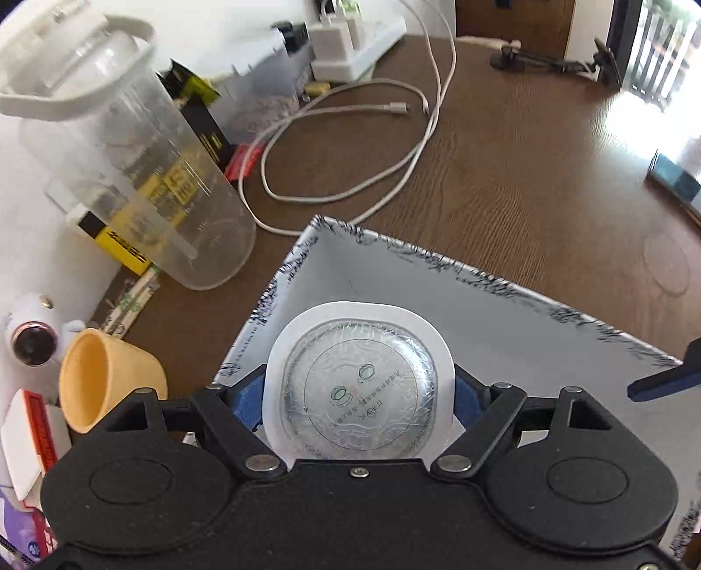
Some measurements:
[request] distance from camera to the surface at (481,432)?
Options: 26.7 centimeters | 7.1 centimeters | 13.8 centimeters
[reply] 7.1 centimeters
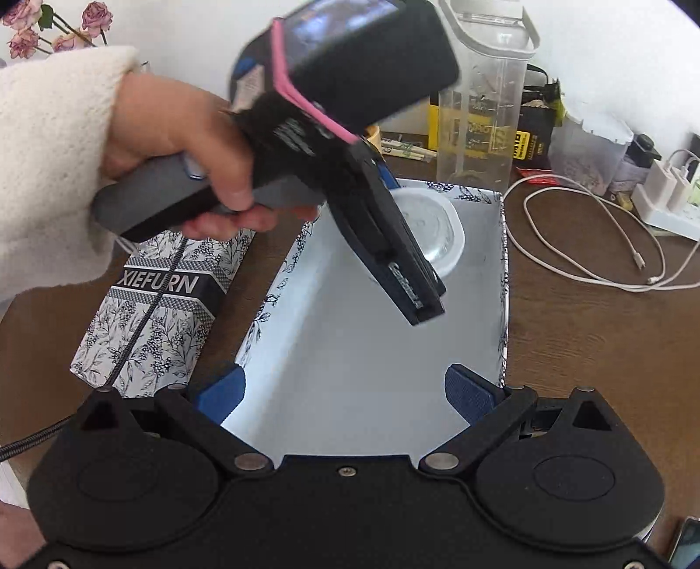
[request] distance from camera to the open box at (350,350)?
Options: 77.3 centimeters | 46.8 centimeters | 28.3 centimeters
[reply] 28.3 centimeters
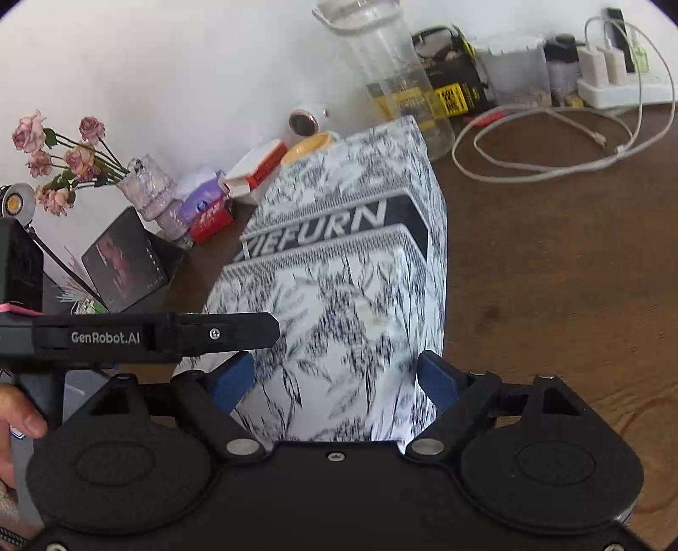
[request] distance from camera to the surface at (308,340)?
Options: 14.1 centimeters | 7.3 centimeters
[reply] 14.1 centimeters
